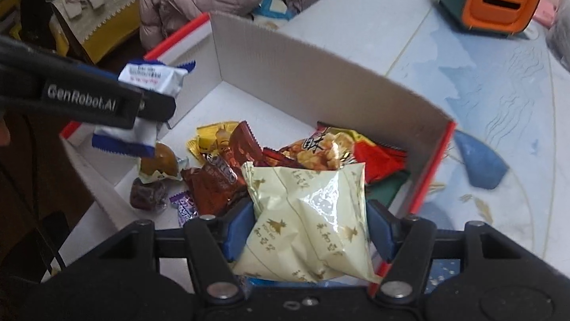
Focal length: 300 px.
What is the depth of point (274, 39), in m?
0.278
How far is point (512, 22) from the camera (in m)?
0.458
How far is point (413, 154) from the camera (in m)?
0.271
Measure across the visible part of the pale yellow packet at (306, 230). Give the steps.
Actual size: about 5.0 cm
Edge pixels: (306, 281), (307, 169)
Size in the image = sqrt((307 - 306)^2 + (281 - 169)^2) = 112 px
